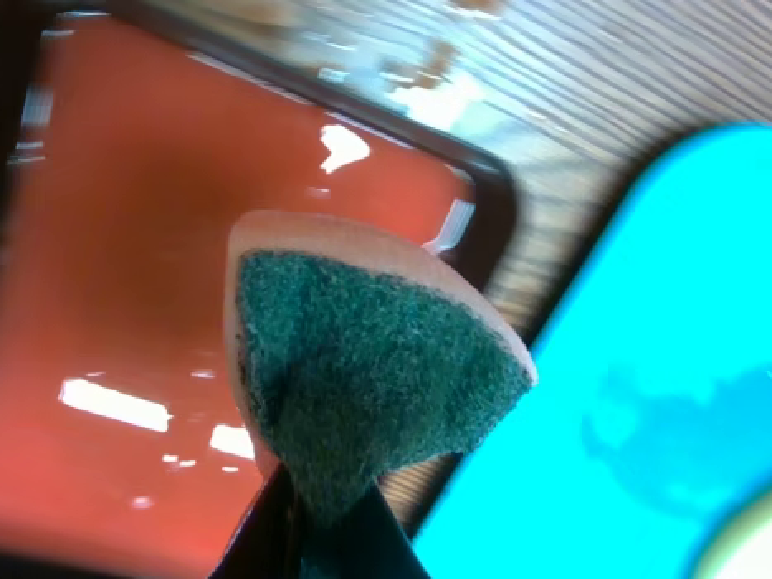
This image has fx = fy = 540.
How much is the width of the green sponge, in centimeters? Reply in plain English. -> The green sponge measures 3.5 cm across.
What's the distance to the green sponge from the camera position, in centimeters? Reply in plain English. -> The green sponge is at a depth of 8.1 cm.
